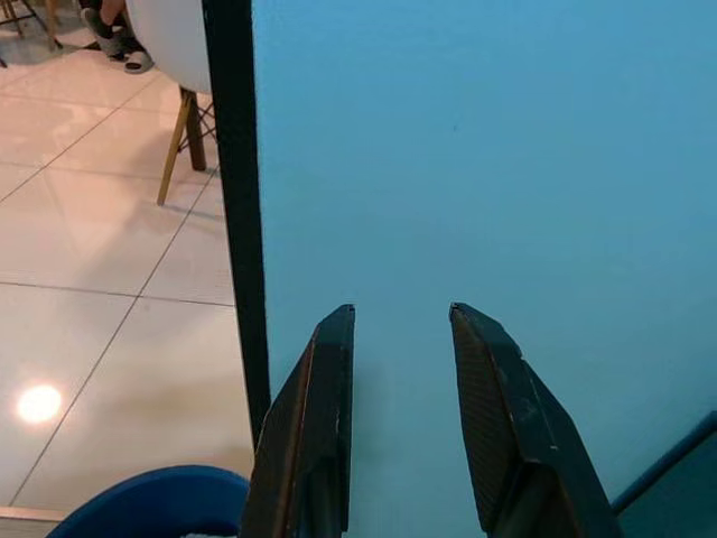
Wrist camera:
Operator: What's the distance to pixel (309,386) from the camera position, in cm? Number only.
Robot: 7.9
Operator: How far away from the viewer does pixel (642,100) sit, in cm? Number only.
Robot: 21.3
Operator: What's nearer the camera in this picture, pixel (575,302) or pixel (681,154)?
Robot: pixel (681,154)
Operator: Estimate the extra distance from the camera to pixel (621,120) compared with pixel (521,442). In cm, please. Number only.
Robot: 15.1
